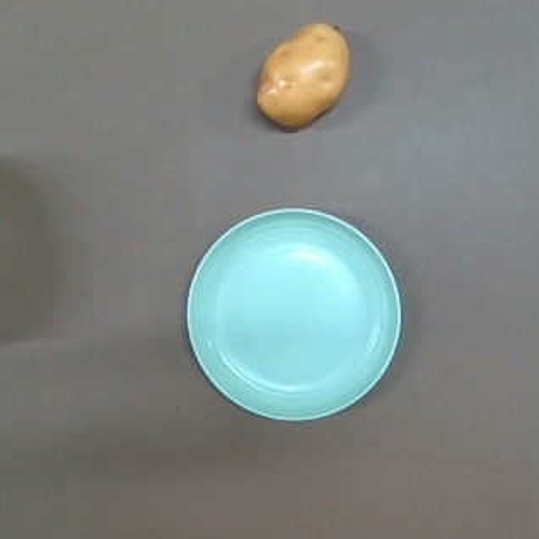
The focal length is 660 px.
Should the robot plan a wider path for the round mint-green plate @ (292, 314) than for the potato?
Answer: Yes
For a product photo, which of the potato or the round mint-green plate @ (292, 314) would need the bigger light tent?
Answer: The round mint-green plate
